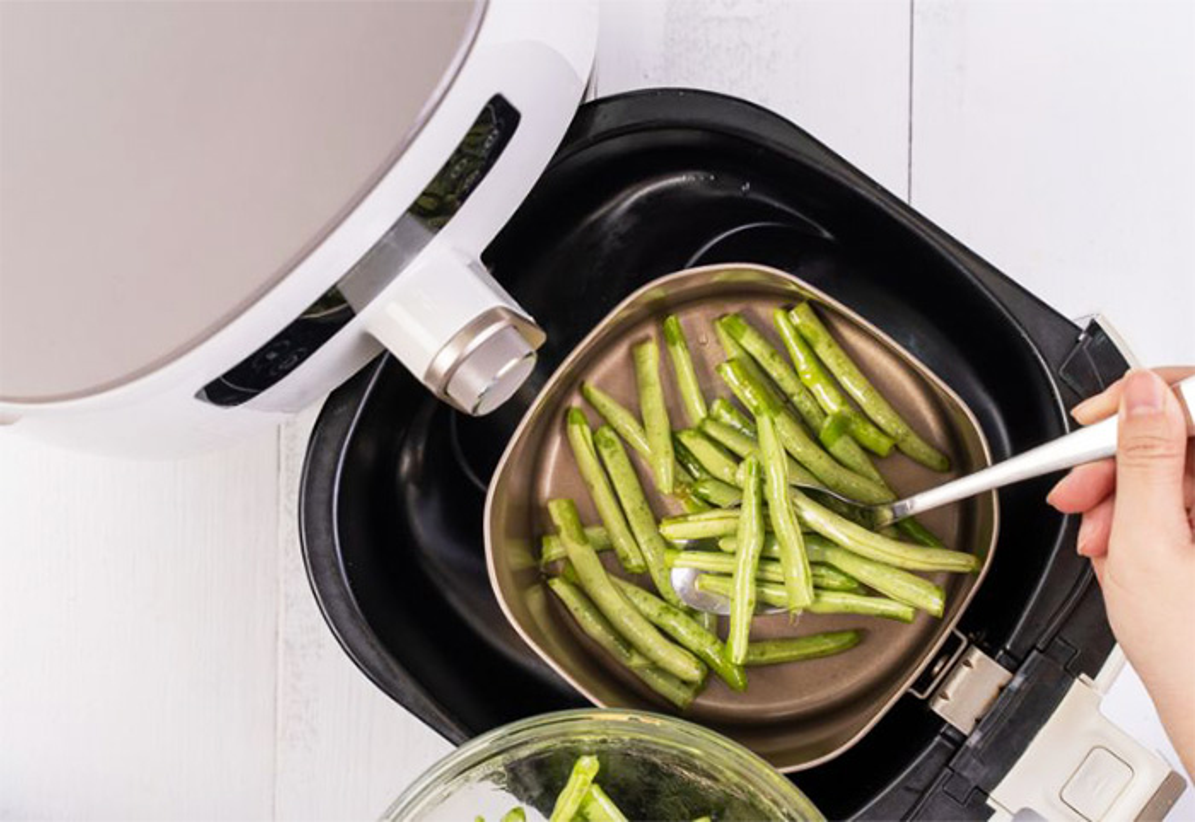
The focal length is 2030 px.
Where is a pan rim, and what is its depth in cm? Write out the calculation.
Position in the image: (862, 324)
Opposite edges: (535, 401), (980, 585)
Span in the image = √((980 - 535)² + (585 - 401)²) = 482 px
Actual span ≈ 16.7 cm
Distance from the camera = focal length · actual span / span in the image = 2030 · 16.7 / 482 = 70.3 cm
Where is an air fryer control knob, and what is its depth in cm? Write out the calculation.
Position in the image: (456, 329)
Opposite edges: (398, 275), (518, 387)
Span in the image = √((518 - 398)² + (387 - 275)²) = 164 px
Actual span ≈ 5.2 cm
Distance from the camera = focal length · actual span / span in the image = 2030 · 5.2 / 164 = 64.4 cm
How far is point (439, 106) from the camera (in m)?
0.601
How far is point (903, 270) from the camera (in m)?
0.740
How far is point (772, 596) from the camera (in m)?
0.736
